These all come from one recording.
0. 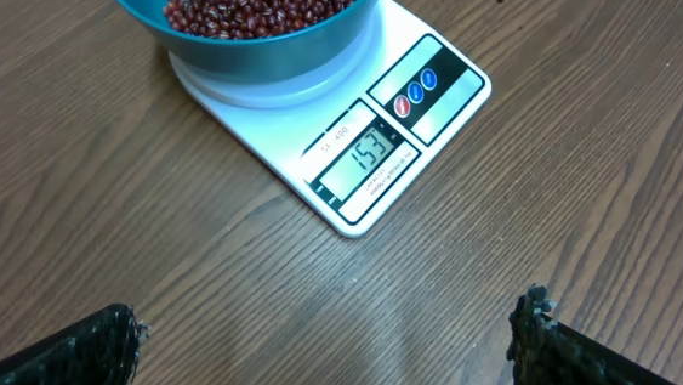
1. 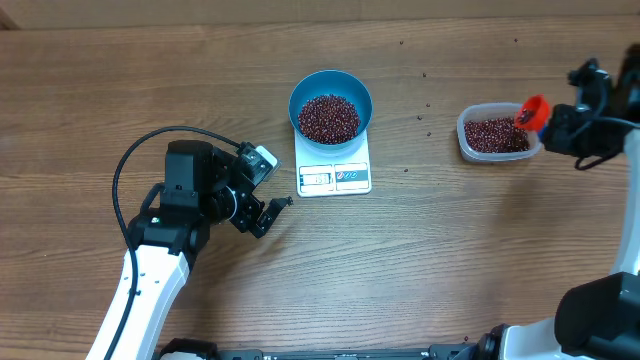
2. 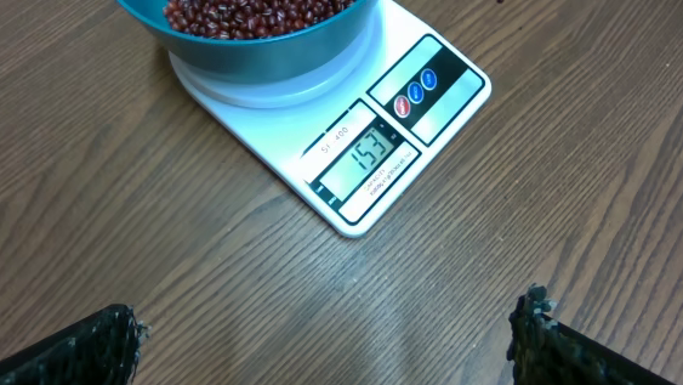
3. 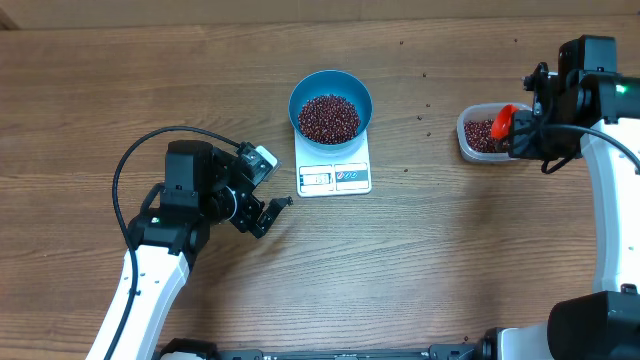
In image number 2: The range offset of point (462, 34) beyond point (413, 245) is 0.05 m.
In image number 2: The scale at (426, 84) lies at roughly 0.27 m from the camera.
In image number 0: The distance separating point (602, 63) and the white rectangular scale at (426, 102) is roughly 0.15 m.
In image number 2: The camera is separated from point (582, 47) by 0.30 m.
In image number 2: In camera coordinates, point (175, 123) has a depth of 0.28 m.
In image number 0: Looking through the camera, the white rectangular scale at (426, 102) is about 0.27 m away.
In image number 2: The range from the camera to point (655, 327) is 0.24 m.
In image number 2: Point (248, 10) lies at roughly 0.24 m from the camera.
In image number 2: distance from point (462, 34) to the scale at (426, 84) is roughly 0.07 m
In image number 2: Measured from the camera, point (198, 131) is 0.28 m away.
